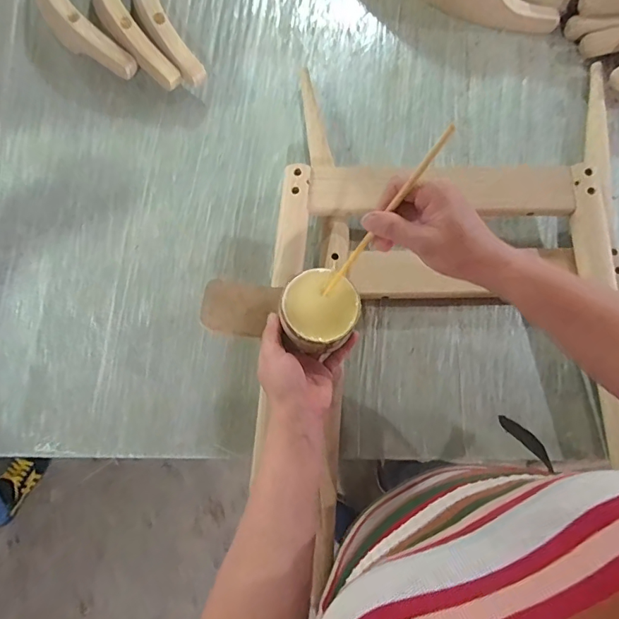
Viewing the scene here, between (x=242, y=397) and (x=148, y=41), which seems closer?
(x=242, y=397)

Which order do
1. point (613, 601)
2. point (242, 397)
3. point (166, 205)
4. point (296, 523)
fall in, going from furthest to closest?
point (166, 205) > point (242, 397) > point (296, 523) > point (613, 601)

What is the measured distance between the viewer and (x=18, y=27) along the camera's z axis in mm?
694

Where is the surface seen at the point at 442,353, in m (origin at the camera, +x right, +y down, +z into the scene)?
(0.170, 0.057, 0.561)

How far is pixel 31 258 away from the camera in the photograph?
0.607m

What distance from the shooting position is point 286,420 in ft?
1.343

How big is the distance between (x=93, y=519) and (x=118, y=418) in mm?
922

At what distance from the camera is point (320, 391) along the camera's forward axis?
44.1 centimetres

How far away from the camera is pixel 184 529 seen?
4.129 feet

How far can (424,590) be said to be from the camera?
0.796ft

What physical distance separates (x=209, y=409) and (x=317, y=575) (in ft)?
0.720

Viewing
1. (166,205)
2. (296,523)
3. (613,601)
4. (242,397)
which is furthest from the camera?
(166,205)

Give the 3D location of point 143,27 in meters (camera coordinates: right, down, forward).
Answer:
(-0.251, -0.426, 0.675)

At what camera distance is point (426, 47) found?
67.4 centimetres

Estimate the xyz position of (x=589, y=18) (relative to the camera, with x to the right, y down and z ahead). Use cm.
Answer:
(41.9, -43.5, 65.2)

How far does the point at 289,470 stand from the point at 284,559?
6.9 cm

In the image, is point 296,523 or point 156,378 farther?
point 156,378

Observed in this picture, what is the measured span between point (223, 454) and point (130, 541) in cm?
95.5

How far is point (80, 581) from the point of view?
123.4cm

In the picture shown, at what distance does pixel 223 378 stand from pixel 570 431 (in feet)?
1.412

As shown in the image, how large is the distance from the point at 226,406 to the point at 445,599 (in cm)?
35.8

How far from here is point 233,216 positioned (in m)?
0.616
